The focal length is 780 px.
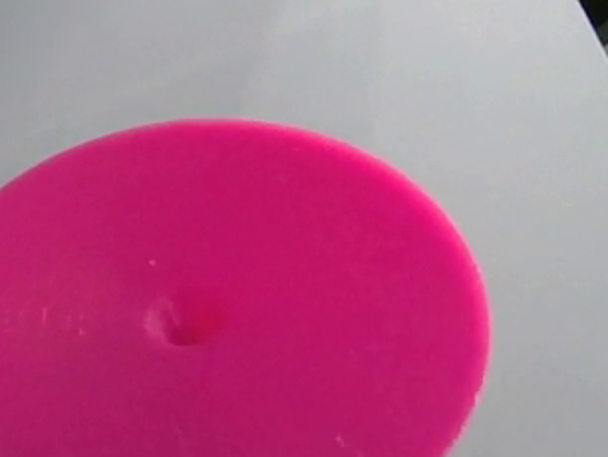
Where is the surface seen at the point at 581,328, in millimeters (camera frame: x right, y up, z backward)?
(215, -81, -652)

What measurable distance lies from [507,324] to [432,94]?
19.9 centimetres

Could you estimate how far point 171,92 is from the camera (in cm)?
66.3

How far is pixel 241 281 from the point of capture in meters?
0.087

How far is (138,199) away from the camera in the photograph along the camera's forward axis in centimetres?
9.1

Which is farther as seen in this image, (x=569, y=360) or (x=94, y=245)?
(x=569, y=360)

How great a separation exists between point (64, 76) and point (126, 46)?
58 millimetres

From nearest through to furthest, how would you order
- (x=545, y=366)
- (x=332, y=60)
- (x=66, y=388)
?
(x=66, y=388) → (x=545, y=366) → (x=332, y=60)

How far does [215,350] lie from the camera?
0.273 ft

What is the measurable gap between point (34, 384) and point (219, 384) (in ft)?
0.067

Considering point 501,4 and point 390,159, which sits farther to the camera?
point 501,4

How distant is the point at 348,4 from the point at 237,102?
5.06 inches

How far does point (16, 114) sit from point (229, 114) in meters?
0.180

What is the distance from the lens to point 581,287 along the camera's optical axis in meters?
0.660

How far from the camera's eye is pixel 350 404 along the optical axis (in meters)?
0.081

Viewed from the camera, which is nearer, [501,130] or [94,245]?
[94,245]

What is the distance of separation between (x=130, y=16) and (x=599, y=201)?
1.366 ft

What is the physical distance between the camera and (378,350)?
0.084m

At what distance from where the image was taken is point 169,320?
0.282ft

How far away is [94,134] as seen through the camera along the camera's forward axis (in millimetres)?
647

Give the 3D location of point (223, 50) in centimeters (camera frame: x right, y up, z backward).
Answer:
(-7.0, 15.0, -67.7)

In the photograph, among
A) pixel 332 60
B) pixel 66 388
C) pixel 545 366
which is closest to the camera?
pixel 66 388

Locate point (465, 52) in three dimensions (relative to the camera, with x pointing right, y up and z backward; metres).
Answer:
(0.131, 0.144, -0.700)
